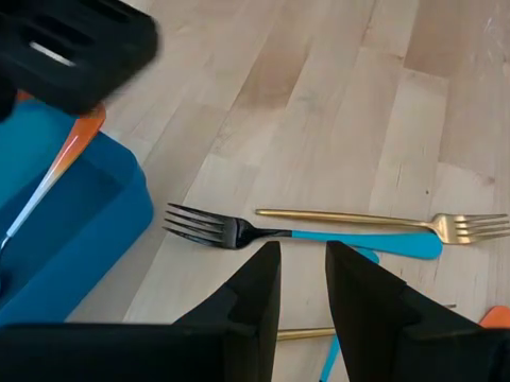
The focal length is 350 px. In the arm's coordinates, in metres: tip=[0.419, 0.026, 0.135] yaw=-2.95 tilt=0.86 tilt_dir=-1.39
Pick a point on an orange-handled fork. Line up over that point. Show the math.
Orange-handled fork: at (28, 207)
Spot straight below the gripper: (283, 323)
Offset right in the image ≈ -0.179 m
Offset up in the image ≈ 0.071 m
Image right, in the arm's axes = (cos(yaw), sin(yaw)) = (cos(-2.95), sin(-2.95)) = (-0.982, -0.190)
Image up, in the arm's axes = (-sin(yaw), cos(yaw)) = (0.190, -0.982)
Move = offset right × image right + offset up × image up = -0.179 × (-0.982, -0.190) + 0.071 × (0.190, -0.982) = (0.189, -0.036) m
Target = tip + move = (0.419, 0.026) + (0.189, -0.036) = (0.608, -0.010) m
Length of the move = √(0.189² + (-0.036)²) = 0.192 m
Already lined up (within 0.02 m)? 0.192 ≥ 0.02, so no
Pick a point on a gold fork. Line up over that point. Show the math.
Gold fork: at (384, 219)
Spot straight below the gripper: (283, 323)
Offset right in the image ≈ 0.078 m
Offset up in the image ≈ 0.076 m
Image right, in the arm's axes = (cos(yaw), sin(yaw)) = (cos(-2.95), sin(-2.95)) = (-0.982, -0.190)
Image up, in the arm's axes = (-sin(yaw), cos(yaw)) = (0.190, -0.982)
Move = offset right × image right + offset up × image up = 0.078 × (-0.982, -0.190) + 0.076 × (0.190, -0.982) = (-0.062, -0.089) m
Target = tip + move = (0.419, 0.026) + (-0.062, -0.089) = (0.357, -0.063) m
Length of the move = √((-0.062)² + (-0.089)²) = 0.108 m
Already lined up (within 0.02 m)? 0.108 ≥ 0.02, so no
